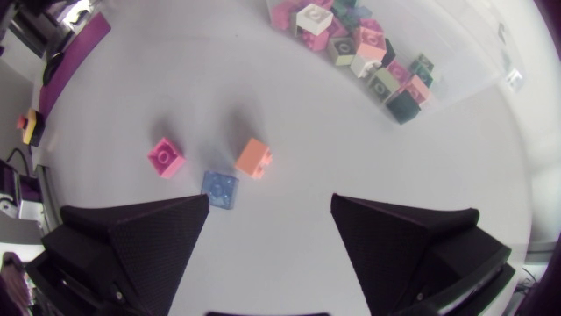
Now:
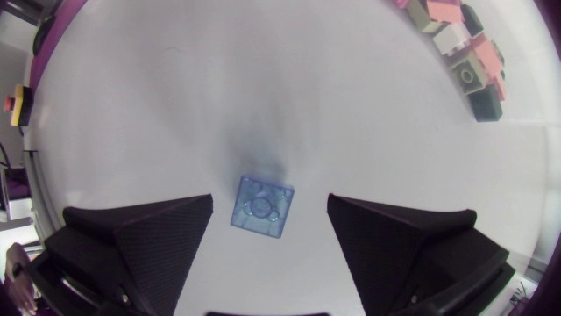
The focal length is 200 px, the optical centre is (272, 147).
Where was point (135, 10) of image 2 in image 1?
[138, 65]
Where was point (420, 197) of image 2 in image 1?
[342, 187]
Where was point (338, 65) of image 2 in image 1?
[269, 102]
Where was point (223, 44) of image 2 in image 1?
[198, 94]
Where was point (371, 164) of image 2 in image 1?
[293, 164]
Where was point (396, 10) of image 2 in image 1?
[319, 53]
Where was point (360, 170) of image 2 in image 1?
[286, 168]
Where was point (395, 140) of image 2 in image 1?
[312, 146]
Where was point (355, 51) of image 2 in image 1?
[281, 91]
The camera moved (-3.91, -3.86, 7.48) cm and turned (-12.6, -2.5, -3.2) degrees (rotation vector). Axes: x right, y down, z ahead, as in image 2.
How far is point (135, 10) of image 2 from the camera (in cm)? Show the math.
Match in image 1: (138, 65)
Lens distortion: too large to triangulate
Estimated depth ~ 15.0 cm
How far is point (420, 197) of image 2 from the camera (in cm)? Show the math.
Match in image 1: (342, 187)
Lens distortion: too large to triangulate
Estimated depth ~ 12.6 cm
